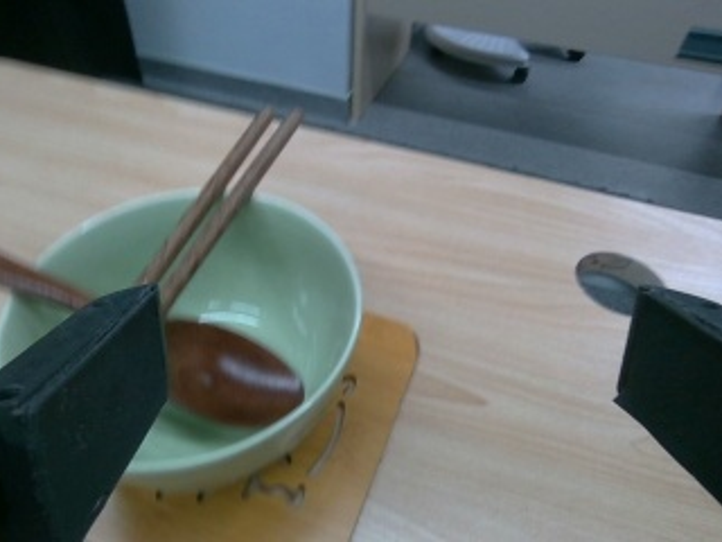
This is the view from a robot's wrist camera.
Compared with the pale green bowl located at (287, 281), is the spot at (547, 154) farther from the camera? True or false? true
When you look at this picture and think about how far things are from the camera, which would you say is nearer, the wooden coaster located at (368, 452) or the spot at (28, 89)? That would be the wooden coaster located at (368, 452).
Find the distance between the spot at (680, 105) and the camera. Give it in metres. 1.734 m or so.
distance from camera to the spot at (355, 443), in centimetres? 20.3 cm from the camera.
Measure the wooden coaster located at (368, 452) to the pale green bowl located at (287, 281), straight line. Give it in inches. Somewhere around 3.1 in.
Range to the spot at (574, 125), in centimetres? 160.0 cm, roughly.
